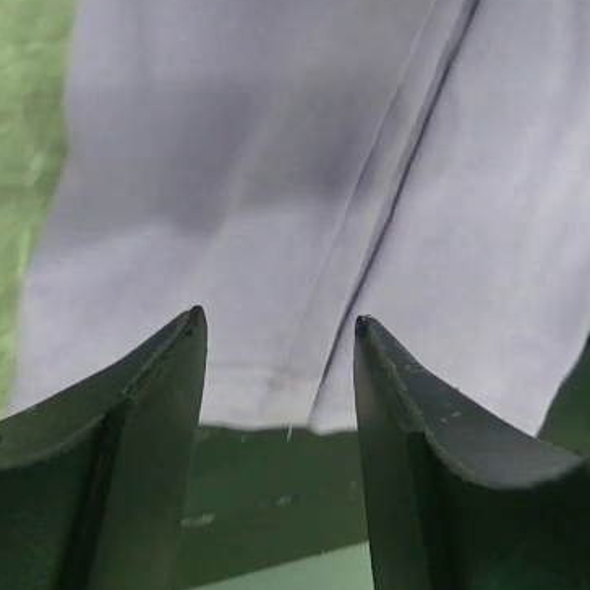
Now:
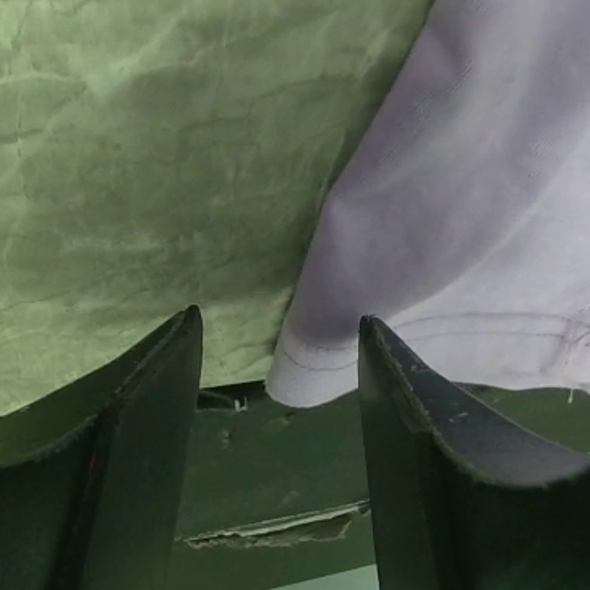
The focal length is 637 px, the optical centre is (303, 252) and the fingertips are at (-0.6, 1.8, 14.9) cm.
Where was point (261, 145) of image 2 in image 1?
out of view
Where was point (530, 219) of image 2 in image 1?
[211, 286]
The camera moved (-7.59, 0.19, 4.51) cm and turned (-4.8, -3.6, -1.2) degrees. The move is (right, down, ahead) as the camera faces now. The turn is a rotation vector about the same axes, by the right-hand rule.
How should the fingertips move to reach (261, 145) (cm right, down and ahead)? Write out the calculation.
Match in image 1: out of view, so can't triangulate
Depth by eye ≈ 13.6 cm
Right of the camera = (x - centre x) · depth / focal length = (261 - 303) · 13.6 / 637 = -0.9 cm
Down from the camera = (y - centre y) · depth / focal length = (145 - 252) · 13.6 / 637 = -2.3 cm
Offset = (right, down, depth) - fingertips = (-0.9, -2.3, 13.6) - (-0.6, 1.8, 14.9) = (-0.3, -4.1, -1.3) cm
Would closing now pinch that exact spot? no
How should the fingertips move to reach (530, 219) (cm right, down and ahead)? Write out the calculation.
Match in image 1: (211, 286)
Lens distortion: small
Corrected for the turn = (211, 286) rotated by (4.8, 3.6, 1.2) degrees = (251, 231)
Parallax in x = 251 - 530 = -279 px
Pixels from centre = 251 - 303 = -52 px
Depth = (focal length · move right - pixels from centre · move ahead) / parallax = (637 · (-7.59) - (-52) · 4.51) / (-279) = (-4834.83 - (-234.52)) / (-279) = -4600.31 / (-279) = 16.5 cm
Right of the camera = (x - centre x) · depth / focal length = (530 - 303) · 16.5 / 637 = 5.9 cm
Down from the camera = (y - centre y) · depth / focal length = (219 - 252) · 16.5 / 637 = -0.9 cm
Offset = (right, down, depth) - fingertips = (5.9, -0.9, 16.5) - (-0.6, 1.8, 14.9) = (6.5, -2.7, 1.6) cm
Would closing now pinch that exact spot? no
